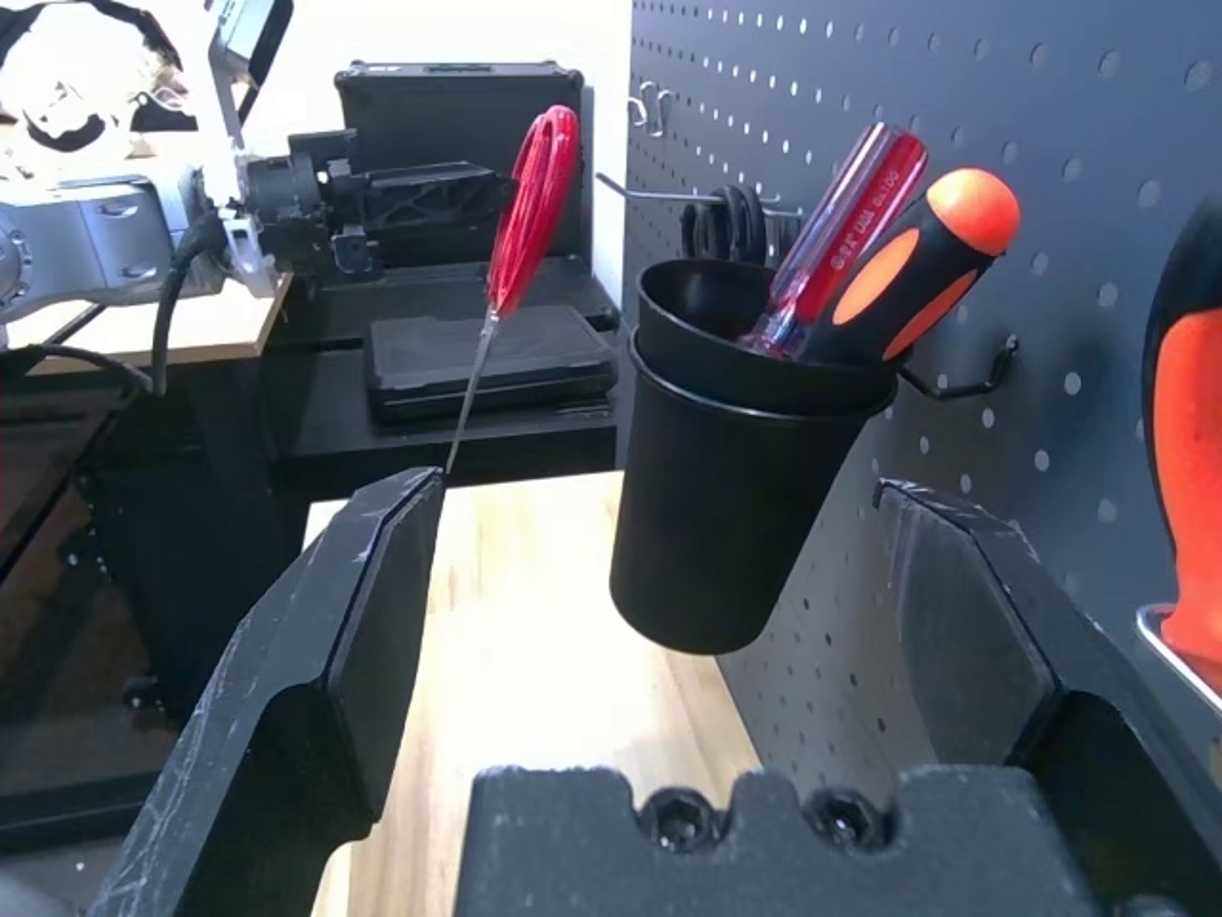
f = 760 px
| true width of the red-handled screwdriver near [919, 268] | 25mm. |
